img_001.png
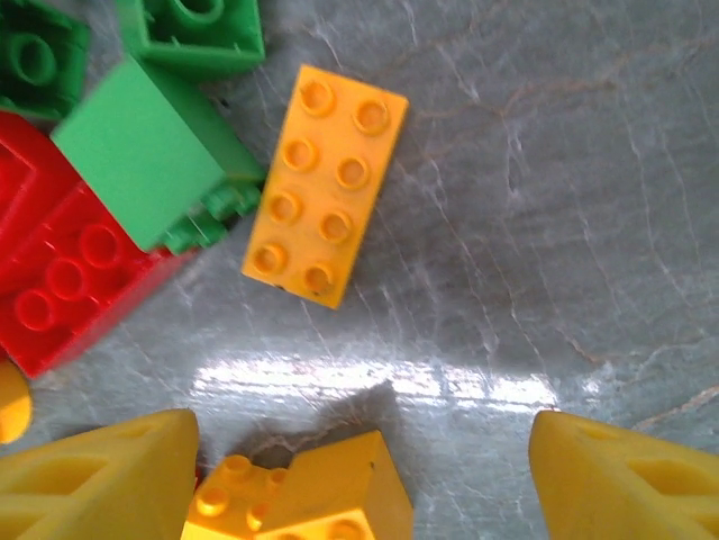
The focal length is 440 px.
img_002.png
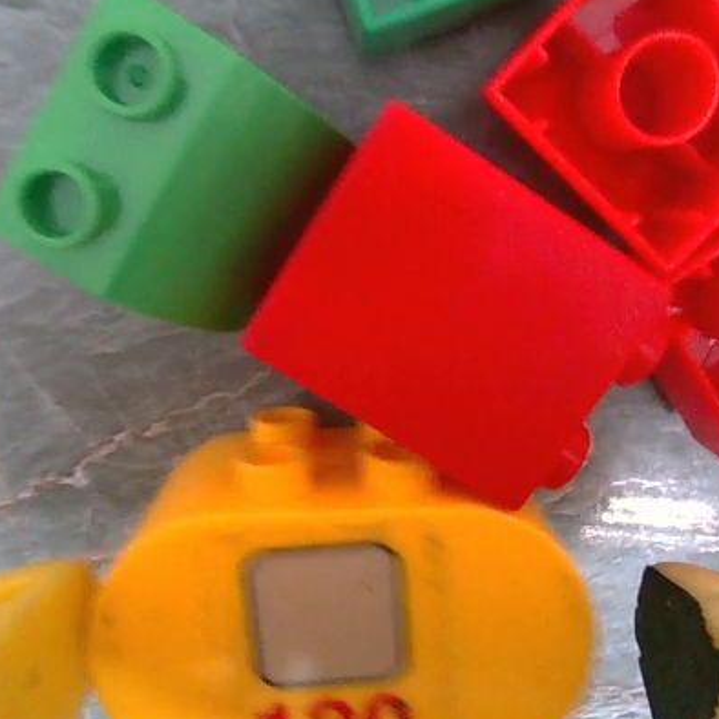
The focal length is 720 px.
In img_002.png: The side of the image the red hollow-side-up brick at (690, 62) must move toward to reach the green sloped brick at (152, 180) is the left.
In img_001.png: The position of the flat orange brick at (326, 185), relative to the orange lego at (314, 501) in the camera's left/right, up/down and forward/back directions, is 0.1 inches right, 3.4 inches up and 0.2 inches forward.
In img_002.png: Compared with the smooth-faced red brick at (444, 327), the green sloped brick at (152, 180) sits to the left in the photo.
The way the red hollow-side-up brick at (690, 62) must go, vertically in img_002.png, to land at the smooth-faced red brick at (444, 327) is down.
